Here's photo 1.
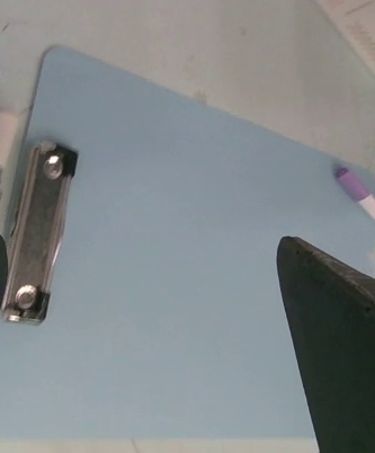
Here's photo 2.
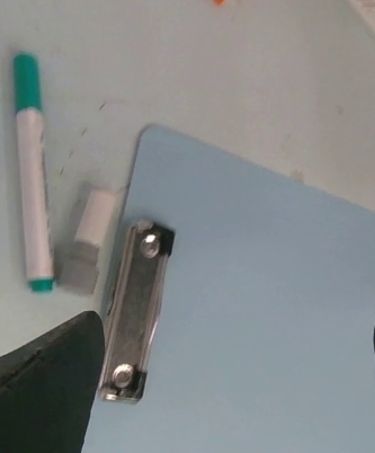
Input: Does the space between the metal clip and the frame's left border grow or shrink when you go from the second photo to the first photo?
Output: shrink
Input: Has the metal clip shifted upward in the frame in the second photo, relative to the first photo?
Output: no
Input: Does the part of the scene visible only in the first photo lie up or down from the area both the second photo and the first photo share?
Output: down
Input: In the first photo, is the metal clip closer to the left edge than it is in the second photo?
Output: yes
